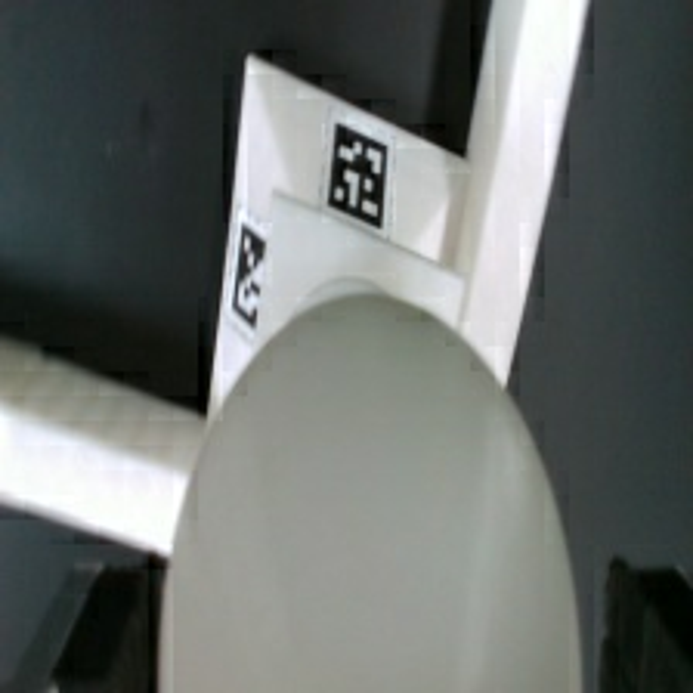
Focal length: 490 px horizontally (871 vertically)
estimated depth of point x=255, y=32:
0.178 m
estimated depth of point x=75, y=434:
0.168 m
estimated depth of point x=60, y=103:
0.175 m
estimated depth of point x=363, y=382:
0.071 m
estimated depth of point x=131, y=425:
0.182 m
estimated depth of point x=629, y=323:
0.213 m
